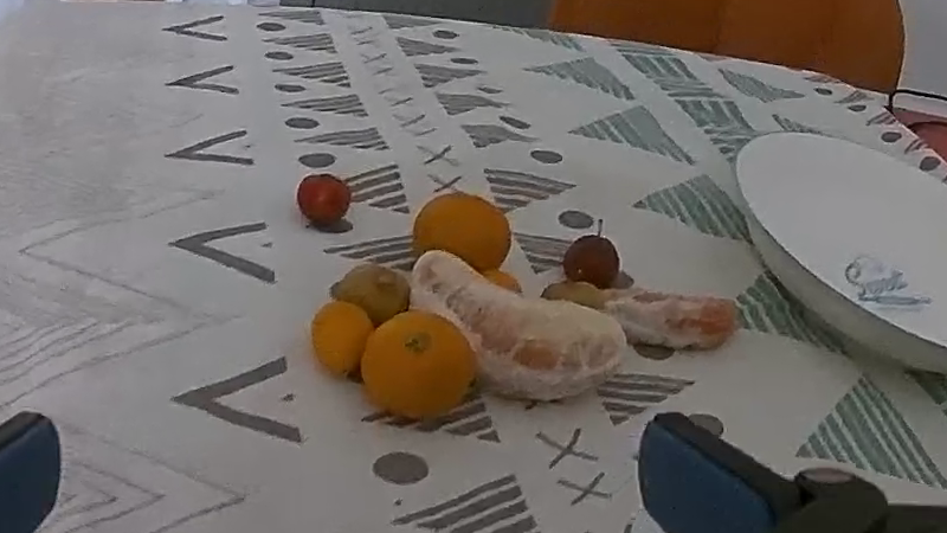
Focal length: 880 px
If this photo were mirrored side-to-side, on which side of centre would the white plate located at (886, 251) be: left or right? left
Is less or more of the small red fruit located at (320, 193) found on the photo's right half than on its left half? less
